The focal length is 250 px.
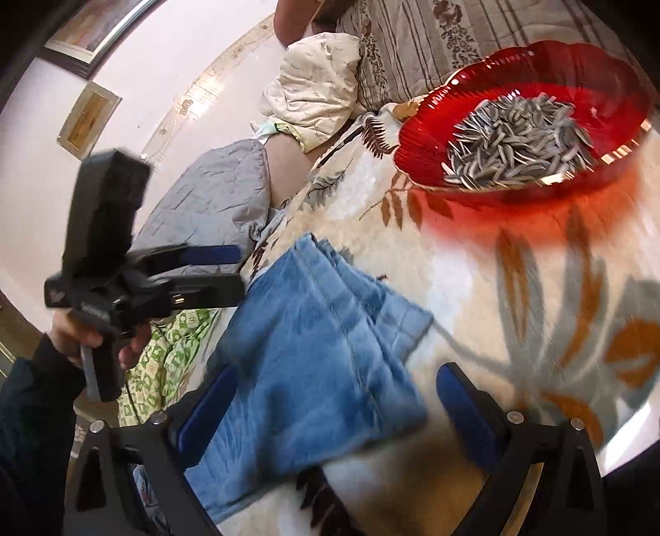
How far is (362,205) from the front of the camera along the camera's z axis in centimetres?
27.2

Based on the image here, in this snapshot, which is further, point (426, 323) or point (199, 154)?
point (199, 154)

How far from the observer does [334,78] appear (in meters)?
0.454

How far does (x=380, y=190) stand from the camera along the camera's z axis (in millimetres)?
256

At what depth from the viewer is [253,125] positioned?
0.614 metres

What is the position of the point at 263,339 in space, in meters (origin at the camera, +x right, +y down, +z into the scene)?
(-0.052, 0.036, 0.178)

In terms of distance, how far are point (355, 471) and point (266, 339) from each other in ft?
0.355

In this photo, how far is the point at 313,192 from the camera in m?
0.462

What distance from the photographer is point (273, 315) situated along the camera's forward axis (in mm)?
180

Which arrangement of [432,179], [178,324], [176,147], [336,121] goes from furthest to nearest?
[176,147]
[178,324]
[336,121]
[432,179]

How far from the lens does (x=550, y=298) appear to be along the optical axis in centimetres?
8.1

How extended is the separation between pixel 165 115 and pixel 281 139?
0.576 metres

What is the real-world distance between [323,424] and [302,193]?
485mm

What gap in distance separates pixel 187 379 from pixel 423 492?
1.962ft

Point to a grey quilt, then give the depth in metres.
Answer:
[206, 198], 0.537 metres

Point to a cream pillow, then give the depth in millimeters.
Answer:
(314, 91), 506 millimeters

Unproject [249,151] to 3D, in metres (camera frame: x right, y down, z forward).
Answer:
(-0.227, -0.371, 0.578)

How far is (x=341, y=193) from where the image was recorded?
338mm

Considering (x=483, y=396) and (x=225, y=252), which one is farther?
(x=225, y=252)
